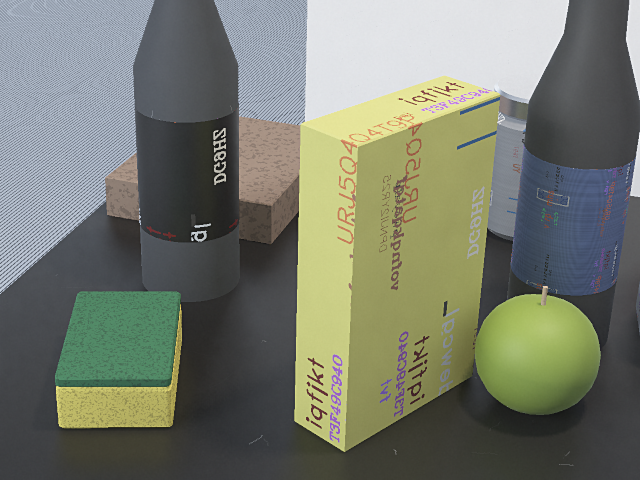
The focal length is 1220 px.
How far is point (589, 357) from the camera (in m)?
0.608
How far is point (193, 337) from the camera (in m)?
0.693
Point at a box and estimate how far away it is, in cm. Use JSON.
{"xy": [390, 254], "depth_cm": 57.1}
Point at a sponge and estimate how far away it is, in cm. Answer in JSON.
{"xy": [120, 360], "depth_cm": 61.2}
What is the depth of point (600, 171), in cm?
63.4
